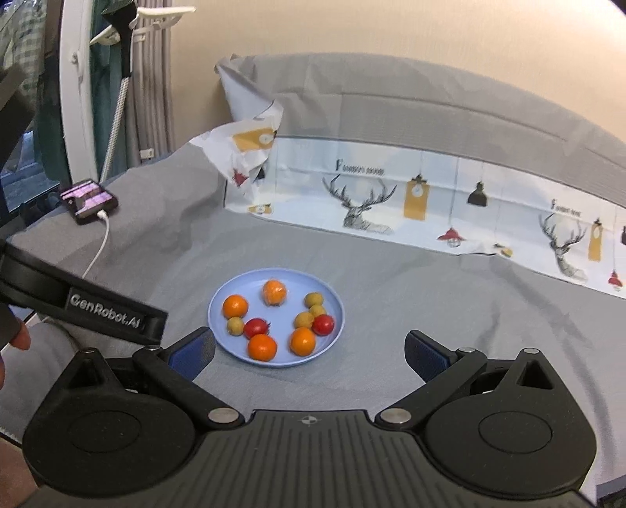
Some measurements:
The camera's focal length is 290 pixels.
depth gap the spot at pixel (289, 307) vs the spot at pixel (147, 362) ... 0.37 m
farthest of the spot at pixel (332, 169) and the spot at pixel (167, 168) ... the spot at pixel (332, 169)
the spot at pixel (169, 173) z-depth ... 0.50 m
additional distance the spot at pixel (235, 153) beyond the spot at pixel (391, 273) ... 0.13 m
the spot at pixel (332, 169) to the spot at pixel (235, 153) dist ... 0.25 m
